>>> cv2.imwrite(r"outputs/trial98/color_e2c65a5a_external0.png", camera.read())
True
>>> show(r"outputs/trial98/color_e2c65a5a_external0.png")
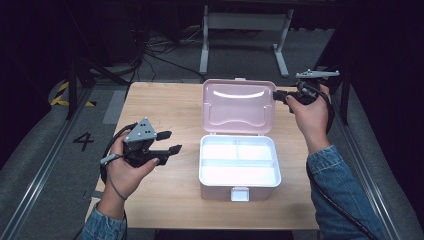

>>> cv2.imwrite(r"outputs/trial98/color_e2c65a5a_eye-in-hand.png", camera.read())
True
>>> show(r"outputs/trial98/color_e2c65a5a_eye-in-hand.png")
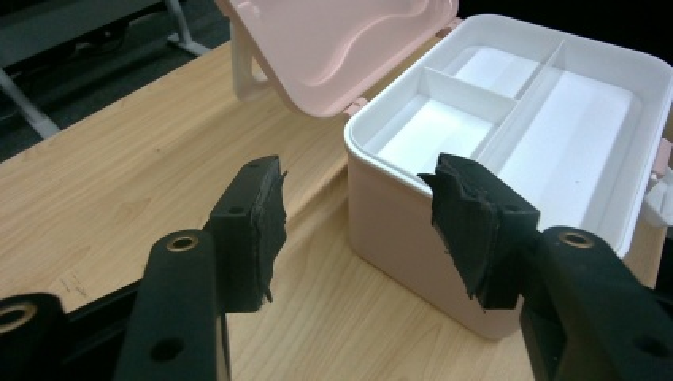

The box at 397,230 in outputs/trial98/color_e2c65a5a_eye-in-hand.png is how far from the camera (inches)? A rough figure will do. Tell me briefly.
9 inches.
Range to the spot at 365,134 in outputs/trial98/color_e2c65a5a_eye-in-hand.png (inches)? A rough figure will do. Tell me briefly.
Somewhere near 9 inches.
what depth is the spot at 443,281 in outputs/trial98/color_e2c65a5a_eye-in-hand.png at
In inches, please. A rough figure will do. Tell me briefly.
9 inches.
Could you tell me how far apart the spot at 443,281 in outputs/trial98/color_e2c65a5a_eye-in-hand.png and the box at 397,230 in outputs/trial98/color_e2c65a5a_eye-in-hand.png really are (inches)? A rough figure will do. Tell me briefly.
Approximately 2 inches.
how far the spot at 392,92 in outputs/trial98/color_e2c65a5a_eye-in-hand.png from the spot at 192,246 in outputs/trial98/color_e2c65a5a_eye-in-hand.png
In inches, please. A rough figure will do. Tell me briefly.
Best guess: 8 inches.
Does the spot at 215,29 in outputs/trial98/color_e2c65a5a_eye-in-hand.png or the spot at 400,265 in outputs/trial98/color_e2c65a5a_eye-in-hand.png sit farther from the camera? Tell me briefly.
The spot at 215,29 in outputs/trial98/color_e2c65a5a_eye-in-hand.png, I'd say.
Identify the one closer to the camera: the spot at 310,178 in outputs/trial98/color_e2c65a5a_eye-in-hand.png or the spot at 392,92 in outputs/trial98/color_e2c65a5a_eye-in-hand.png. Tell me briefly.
It's the spot at 392,92 in outputs/trial98/color_e2c65a5a_eye-in-hand.png.
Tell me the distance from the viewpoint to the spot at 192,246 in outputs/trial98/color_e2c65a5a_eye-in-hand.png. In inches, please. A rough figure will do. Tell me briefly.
Approximately 3 inches.
